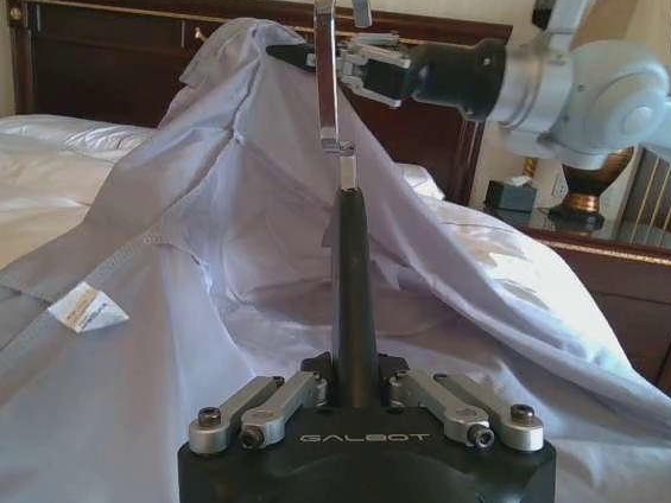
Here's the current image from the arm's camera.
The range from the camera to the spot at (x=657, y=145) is 0.429 m.
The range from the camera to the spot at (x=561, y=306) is 0.698 m.
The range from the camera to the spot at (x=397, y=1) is 1.730 m.
